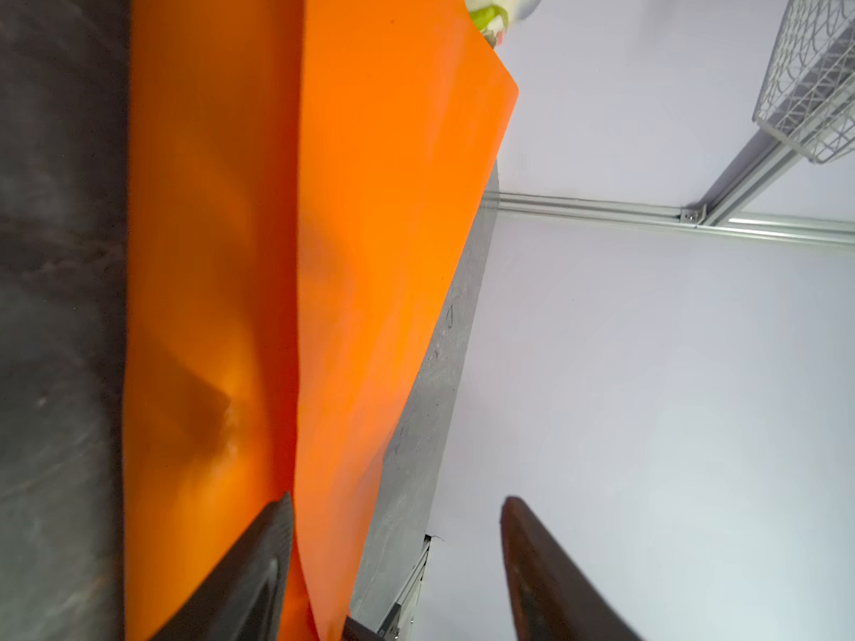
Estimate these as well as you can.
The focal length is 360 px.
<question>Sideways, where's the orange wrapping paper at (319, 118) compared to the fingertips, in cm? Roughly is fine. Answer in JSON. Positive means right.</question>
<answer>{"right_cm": -2}</answer>
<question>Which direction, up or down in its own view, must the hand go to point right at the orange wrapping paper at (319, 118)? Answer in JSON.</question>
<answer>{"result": "up"}</answer>
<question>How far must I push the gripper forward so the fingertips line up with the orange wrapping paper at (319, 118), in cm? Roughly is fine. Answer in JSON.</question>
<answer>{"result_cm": 6}</answer>
